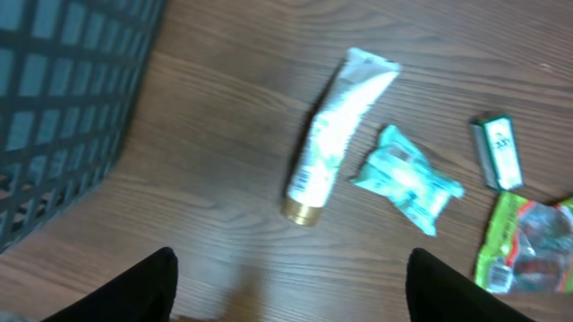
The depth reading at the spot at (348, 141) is 37 cm.
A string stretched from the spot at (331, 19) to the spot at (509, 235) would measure 35 cm.
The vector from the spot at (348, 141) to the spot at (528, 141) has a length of 23 cm.
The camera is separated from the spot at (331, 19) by 34 cm.
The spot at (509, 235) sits 37 cm from the camera.
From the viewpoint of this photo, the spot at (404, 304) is 41 cm away.
